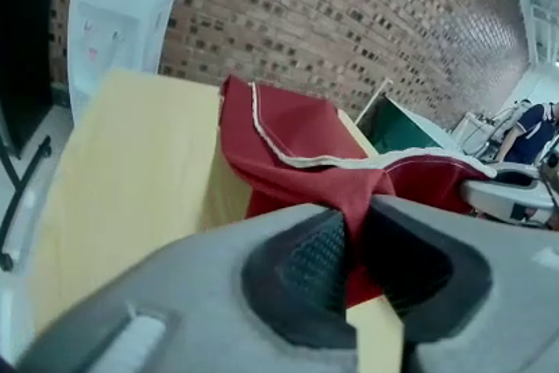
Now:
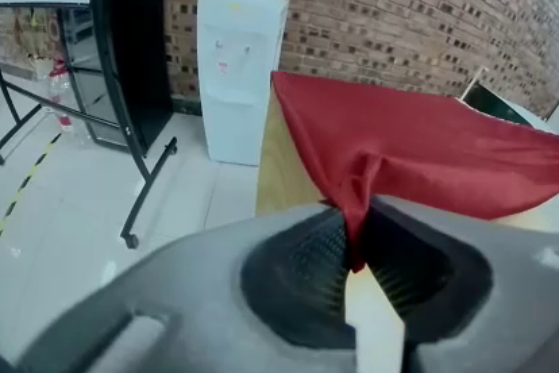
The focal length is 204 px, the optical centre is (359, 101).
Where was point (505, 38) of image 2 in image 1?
[414, 53]
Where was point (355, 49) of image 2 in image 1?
[253, 47]
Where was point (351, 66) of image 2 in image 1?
[247, 66]
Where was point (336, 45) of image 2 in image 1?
[231, 40]
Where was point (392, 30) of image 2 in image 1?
[295, 31]
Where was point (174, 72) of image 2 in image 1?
[56, 55]
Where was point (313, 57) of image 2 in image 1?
[204, 51]
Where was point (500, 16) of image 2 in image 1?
[411, 31]
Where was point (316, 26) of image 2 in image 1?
[210, 16]
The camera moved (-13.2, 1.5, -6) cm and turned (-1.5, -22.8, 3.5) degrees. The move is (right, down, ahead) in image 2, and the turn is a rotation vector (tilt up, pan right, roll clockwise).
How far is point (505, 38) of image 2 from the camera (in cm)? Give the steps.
Same point in image 1: (414, 53)
Lens distortion: too large to triangulate
Depth by eye ≈ 142.0 cm
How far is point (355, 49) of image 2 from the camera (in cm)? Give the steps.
Same point in image 1: (253, 47)
Lens distortion: too large to triangulate
Depth by eye ≈ 121.1 cm
